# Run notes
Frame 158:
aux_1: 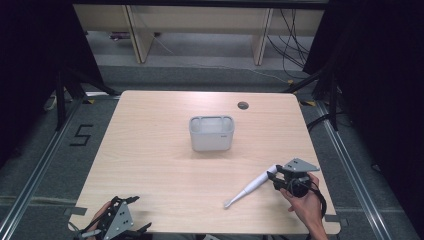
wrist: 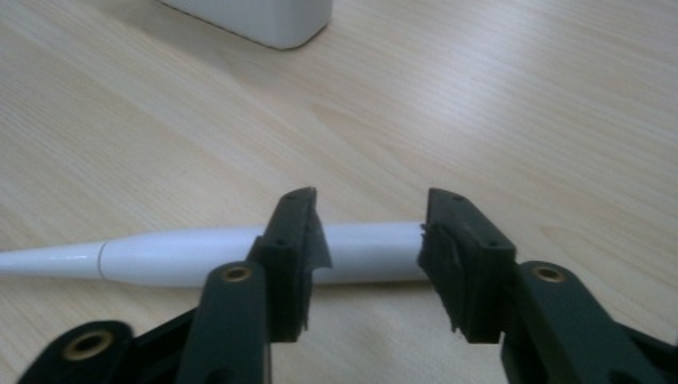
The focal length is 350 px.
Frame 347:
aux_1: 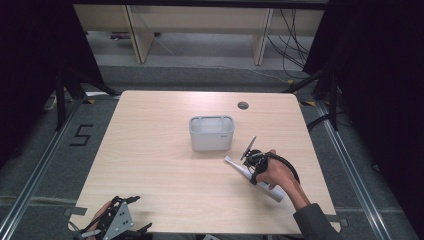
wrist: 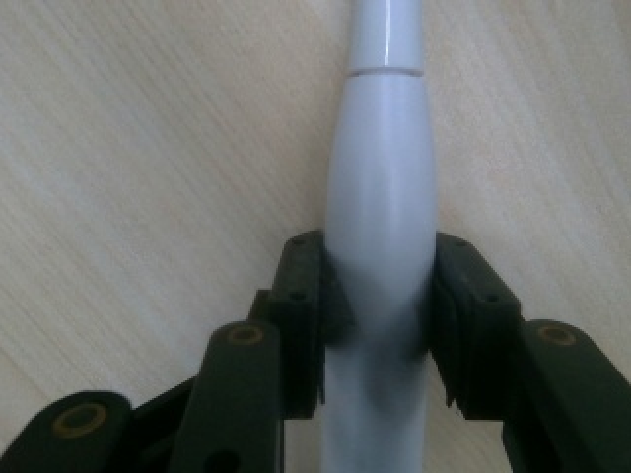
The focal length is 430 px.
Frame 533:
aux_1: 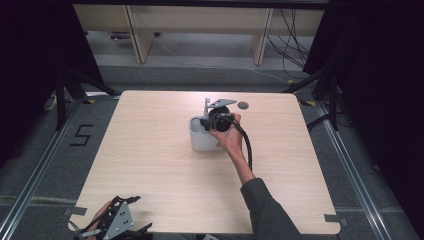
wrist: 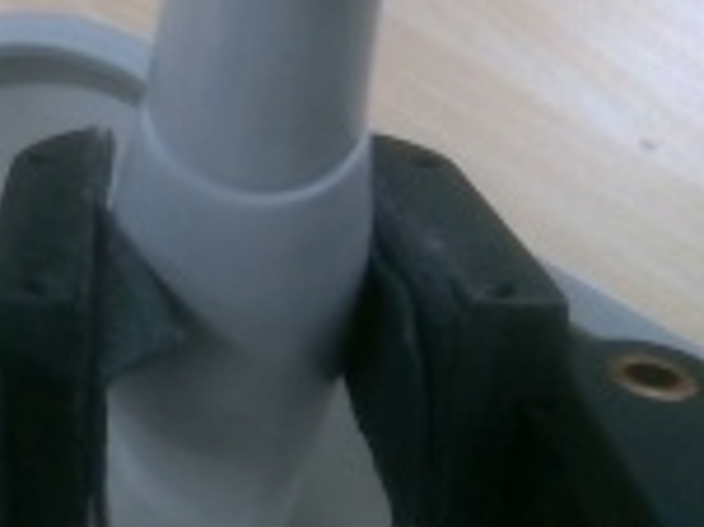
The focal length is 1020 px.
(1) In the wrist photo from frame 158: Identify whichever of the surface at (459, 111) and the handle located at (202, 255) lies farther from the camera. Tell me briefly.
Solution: The surface at (459, 111), it's more distant.
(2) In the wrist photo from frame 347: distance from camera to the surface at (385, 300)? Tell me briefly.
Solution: The surface at (385, 300) sits about 8.0 cm away.
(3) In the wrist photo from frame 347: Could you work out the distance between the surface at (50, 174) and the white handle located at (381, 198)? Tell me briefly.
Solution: approx 8.7 cm
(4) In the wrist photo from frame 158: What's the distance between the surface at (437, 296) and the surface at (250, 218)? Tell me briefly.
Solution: Straight line: 9.5 cm.
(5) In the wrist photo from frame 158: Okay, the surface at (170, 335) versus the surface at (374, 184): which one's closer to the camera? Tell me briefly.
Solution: Going with the surface at (170, 335).
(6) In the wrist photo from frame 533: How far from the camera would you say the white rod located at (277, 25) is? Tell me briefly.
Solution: The white rod located at (277, 25) sits about 7.5 cm away.
